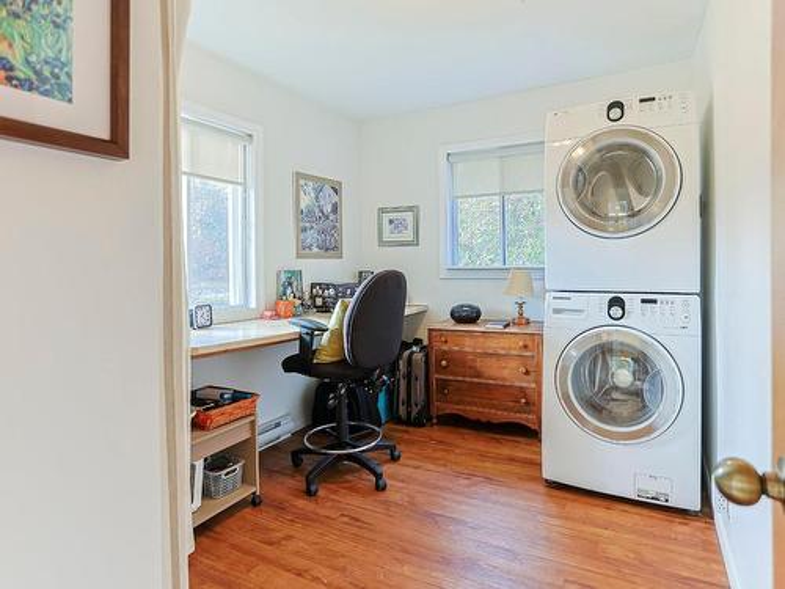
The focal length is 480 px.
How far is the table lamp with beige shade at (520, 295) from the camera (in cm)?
323.4
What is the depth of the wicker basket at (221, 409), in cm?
211.9
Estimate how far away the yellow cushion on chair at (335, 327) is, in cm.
245.7
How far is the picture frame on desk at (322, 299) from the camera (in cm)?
347.1
